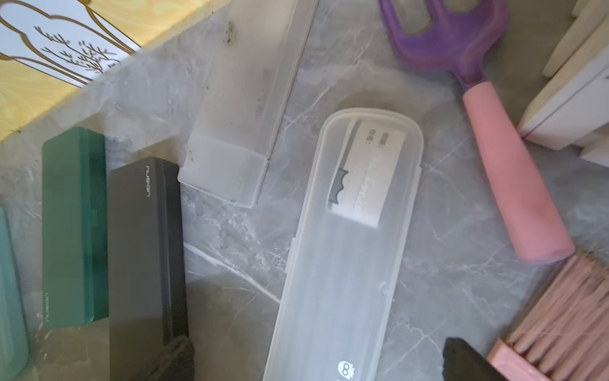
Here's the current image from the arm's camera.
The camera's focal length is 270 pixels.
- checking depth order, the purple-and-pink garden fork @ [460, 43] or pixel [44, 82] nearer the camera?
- Should be the purple-and-pink garden fork @ [460, 43].
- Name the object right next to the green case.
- A dark grey case is right next to the green case.
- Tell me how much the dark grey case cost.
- Can't tell from the photo.
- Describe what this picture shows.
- Several long, narrow cases in green, dark grey and translucent white lie on a grey marbled surface, along with a purple and pink fork-like tool and a pink brush.
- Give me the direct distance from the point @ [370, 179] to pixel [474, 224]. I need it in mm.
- Looks like 72 millimeters.
